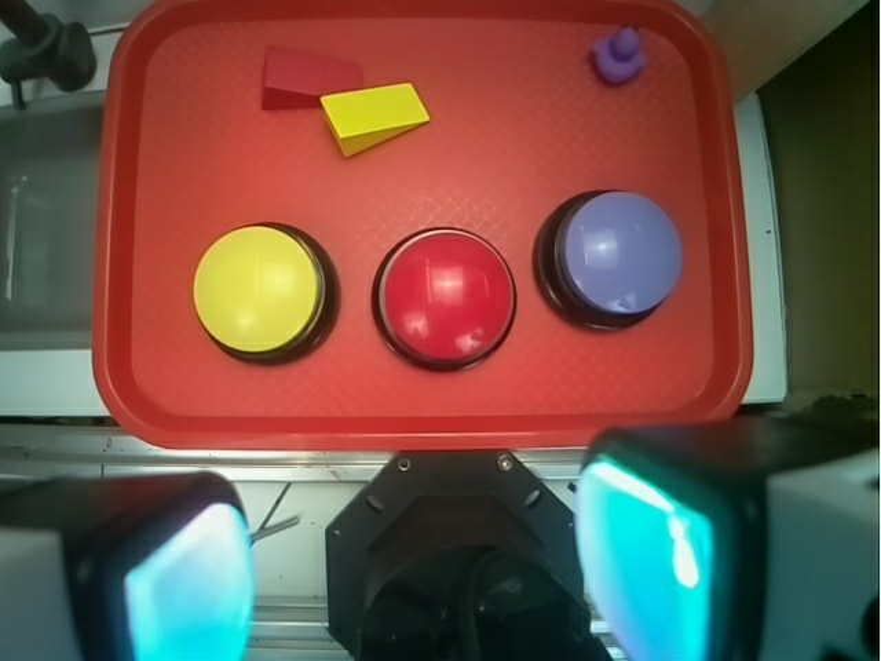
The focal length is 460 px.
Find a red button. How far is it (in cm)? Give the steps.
Position in the image: (446, 299)
Edges: (376, 300), (515, 300)
Span in the image = 515 - 376 = 139 px
Physical span: about 8.2 cm
Distance = focal length * physical span / span in the image = 460 * 8.2 / 139 = 27.1 cm
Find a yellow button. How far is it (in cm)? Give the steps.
Position in the image: (260, 291)
Edges: (199, 315), (314, 263)
Span in the image = sqrt((314 - 199)^2 + (315 - 263)^2) = 126 px
Physical span: about 7.2 cm
Distance = focal length * physical span / span in the image = 460 * 7.2 / 126 = 26.3 cm
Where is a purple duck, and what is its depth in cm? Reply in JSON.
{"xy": [620, 54], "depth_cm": 28.2}
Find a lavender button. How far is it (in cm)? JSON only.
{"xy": [611, 255], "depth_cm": 25.9}
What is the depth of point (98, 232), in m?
0.273
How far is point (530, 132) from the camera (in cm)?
29.7
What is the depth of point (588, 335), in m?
0.291
